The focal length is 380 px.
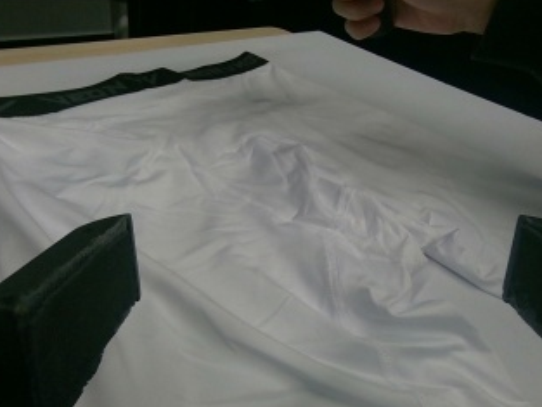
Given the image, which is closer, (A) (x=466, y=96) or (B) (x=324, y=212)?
(B) (x=324, y=212)

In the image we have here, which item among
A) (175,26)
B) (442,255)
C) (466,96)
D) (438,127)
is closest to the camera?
(442,255)

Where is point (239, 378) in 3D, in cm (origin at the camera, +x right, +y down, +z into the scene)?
(-1.3, 7.5, 16.1)

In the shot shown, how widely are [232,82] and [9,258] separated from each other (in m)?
0.284

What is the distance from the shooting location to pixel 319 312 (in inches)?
7.56

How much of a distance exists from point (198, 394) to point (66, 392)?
10.4cm

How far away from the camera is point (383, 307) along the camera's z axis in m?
0.188

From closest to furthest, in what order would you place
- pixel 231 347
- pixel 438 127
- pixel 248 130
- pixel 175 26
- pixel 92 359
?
pixel 92 359 → pixel 231 347 → pixel 248 130 → pixel 438 127 → pixel 175 26

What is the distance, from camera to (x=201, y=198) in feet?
0.822

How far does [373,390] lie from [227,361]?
0.216 ft

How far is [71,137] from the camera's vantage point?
27.5 centimetres

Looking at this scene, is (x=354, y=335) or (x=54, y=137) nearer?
(x=354, y=335)

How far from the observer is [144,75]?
0.370 metres

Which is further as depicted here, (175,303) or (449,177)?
(449,177)

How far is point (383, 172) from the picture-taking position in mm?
321

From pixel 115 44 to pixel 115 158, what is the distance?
31.9cm

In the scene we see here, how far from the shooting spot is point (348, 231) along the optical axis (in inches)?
9.28

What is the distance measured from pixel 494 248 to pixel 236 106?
0.253 meters

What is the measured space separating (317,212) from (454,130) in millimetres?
266

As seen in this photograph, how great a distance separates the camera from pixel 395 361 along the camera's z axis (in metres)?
0.177

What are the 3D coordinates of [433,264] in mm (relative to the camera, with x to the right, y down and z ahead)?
(109, 40, 245)

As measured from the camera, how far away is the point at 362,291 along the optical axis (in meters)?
0.196

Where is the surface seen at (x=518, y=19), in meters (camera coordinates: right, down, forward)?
(0.185, -0.137, 0.271)
